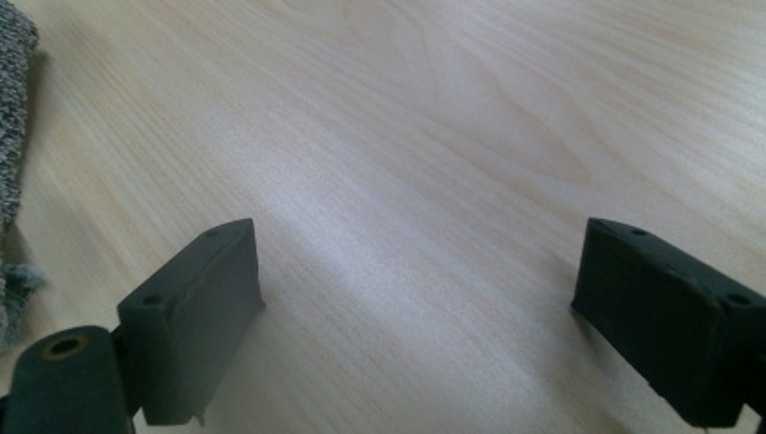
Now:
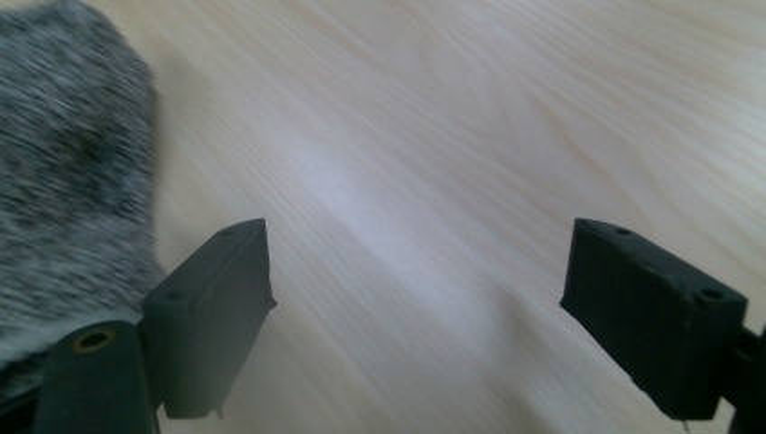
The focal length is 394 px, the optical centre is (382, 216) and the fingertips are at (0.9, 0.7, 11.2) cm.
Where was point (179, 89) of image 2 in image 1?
[74, 52]
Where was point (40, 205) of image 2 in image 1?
out of view
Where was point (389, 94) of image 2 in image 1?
[306, 52]
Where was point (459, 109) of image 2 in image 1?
[382, 64]
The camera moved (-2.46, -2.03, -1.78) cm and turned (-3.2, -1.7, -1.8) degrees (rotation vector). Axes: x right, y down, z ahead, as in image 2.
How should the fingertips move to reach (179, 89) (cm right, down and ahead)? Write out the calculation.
Match in image 1: (74, 52)
Lens distortion: small
Without the rotation = (74, 52) rotated by (3.2, 1.7, 1.8) degrees = (90, 20)
Shift in x = 90 − 179 = -89 px
Pixels from centre = 90 − 382 = -292 px
Depth = (focal length × move right − pixels from centre × move ahead) / shift = (394 × (-2.46) − (-292) × (-1.78)) / (-89) = (-969.24 − 519.76) / (-89) = -1489 / (-89) = 16.7 cm
Right of the camera = (x − centre x) × depth / focal length = (179 − 382) × 16.7 / 394 = -8.6 cm
Down from the camera = (y − centre y) × depth / focal length = (89 − 216) × 16.7 / 394 = -5.4 cm
Offset = (right, down, depth) − fingertips = (-8.6, -5.4, 16.7) − (0.9, 0.7, 11.2) = (-9.5, -6.1, 5.5) cm
Between the fingers? no
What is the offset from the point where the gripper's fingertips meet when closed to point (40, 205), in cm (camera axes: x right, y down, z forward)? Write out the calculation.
Match in image 1: out of view, so can't triangulate
Depth by eye ≈ 11.8 cm
Right of the camera ≈ -10.4 cm
Down from the camera ≈ -0.3 cm
Offset = (right, down, depth) − fingertips = (-10.4, -0.3, 11.8) − (0.9, 0.7, 11.2) = (-11.3, -1.0, 0.6) cm
Between the fingers? no
